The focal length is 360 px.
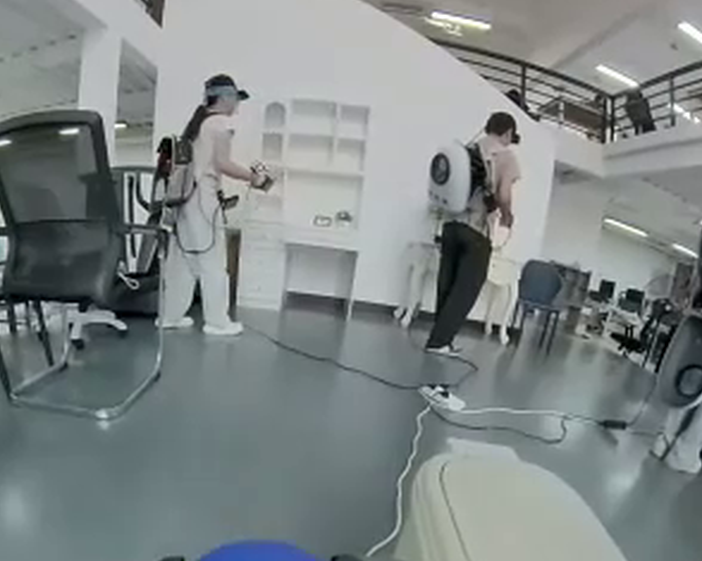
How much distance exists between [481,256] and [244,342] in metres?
1.648

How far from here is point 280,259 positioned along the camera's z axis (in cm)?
313.1

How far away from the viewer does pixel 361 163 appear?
3571mm

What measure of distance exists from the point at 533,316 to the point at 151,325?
4.773m

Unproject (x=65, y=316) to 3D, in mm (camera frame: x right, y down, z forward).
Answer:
(-1314, 99, 1356)

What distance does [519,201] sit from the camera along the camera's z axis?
3876 mm

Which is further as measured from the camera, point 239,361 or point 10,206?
point 239,361

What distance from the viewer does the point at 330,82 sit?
11.494 feet

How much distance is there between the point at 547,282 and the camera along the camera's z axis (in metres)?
3.621

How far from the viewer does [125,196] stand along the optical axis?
7.207ft

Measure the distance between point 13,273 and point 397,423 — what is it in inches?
61.17

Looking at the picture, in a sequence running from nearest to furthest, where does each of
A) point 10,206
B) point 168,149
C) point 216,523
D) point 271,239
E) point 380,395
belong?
point 216,523
point 10,206
point 380,395
point 168,149
point 271,239

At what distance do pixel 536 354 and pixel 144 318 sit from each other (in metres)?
3.290

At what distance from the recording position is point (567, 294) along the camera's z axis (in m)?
6.775

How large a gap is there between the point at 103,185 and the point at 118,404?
774mm

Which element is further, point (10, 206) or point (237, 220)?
point (237, 220)

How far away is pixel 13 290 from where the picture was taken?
909mm

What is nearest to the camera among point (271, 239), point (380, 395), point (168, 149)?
point (380, 395)

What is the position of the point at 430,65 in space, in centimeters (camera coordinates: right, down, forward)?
(84.7, -213.5, 360.9)

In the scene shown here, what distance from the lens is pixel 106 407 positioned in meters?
1.052

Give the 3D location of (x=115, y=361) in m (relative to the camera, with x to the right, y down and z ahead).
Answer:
(-1.125, 0.349, 1.466)

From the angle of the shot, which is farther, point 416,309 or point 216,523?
point 416,309

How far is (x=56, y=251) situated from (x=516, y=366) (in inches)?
111.67
